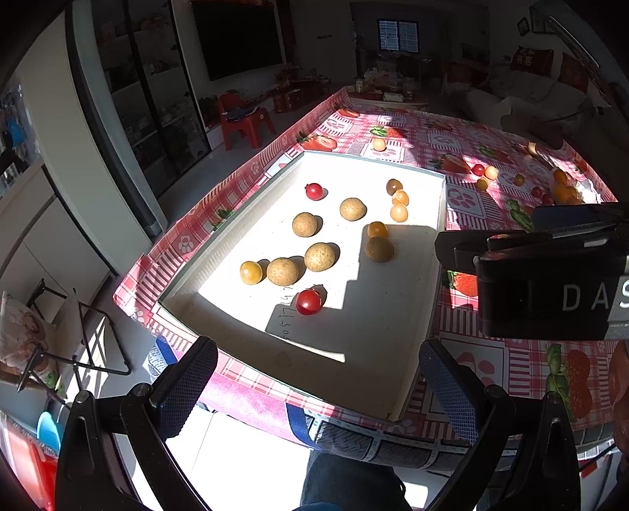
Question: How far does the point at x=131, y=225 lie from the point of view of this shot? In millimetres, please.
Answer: About 1023 millimetres

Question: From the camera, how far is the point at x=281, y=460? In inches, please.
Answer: About 21.0 inches

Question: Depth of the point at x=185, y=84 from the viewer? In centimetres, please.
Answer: About 134.1 centimetres

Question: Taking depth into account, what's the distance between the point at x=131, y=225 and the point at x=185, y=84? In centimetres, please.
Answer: About 132.4 centimetres

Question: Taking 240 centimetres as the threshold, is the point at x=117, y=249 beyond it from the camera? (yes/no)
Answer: No

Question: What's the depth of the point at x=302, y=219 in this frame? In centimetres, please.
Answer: About 23.9 centimetres

